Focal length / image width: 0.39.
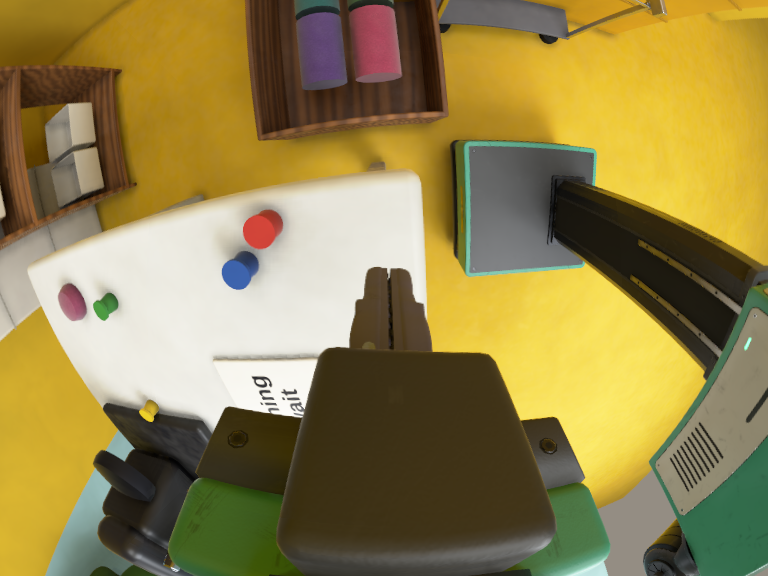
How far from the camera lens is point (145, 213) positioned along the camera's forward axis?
3.280 feet

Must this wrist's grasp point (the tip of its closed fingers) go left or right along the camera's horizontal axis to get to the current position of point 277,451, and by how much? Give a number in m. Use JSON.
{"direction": "left", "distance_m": 0.023}

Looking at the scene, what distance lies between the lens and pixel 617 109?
2.625 ft

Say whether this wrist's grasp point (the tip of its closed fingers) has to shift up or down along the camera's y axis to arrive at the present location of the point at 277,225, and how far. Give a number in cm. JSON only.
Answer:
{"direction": "up", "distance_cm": 5.8}

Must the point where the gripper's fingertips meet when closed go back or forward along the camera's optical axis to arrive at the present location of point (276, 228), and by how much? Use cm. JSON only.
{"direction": "forward", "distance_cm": 11.4}

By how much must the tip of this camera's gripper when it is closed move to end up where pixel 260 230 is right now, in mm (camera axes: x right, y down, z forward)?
(-120, -51, 100)

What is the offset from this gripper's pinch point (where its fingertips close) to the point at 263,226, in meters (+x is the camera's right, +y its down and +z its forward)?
(-0.116, -0.054, 0.098)

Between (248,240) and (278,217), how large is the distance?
0.039 m

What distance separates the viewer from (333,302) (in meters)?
0.344

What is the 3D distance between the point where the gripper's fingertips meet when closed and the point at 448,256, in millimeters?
977

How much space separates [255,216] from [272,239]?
0.091ft

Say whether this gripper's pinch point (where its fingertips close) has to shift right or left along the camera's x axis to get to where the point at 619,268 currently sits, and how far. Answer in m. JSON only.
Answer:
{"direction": "right", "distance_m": 0.499}

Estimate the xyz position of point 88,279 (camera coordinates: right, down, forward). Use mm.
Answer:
(-484, -14, 327)

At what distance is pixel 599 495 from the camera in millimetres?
2613

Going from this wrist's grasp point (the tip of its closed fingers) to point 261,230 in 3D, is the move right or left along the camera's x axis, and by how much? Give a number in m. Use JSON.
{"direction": "left", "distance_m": 0.119}

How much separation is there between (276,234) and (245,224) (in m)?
0.035

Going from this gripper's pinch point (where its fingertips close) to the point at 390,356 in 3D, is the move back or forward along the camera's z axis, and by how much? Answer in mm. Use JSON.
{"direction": "back", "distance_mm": 120}

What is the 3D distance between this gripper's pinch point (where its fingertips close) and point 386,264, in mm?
155

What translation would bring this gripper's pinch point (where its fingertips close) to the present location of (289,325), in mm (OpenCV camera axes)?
(-119, 50, 191)

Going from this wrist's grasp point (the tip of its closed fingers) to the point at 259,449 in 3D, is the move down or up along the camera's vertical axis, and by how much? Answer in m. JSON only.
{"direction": "down", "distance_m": 0.036}
